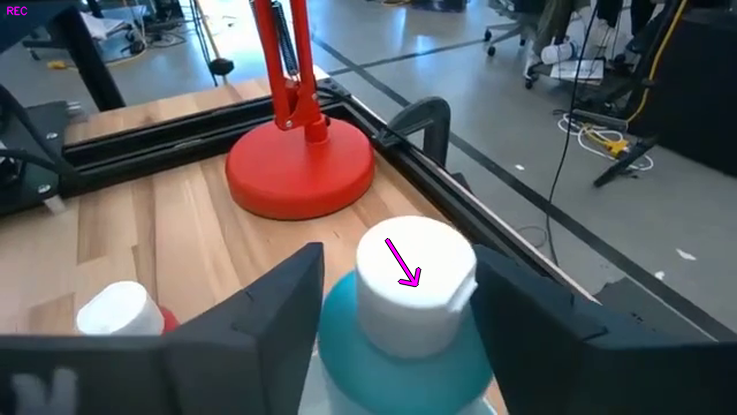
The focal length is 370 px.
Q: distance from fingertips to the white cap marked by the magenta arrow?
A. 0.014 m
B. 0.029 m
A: B.
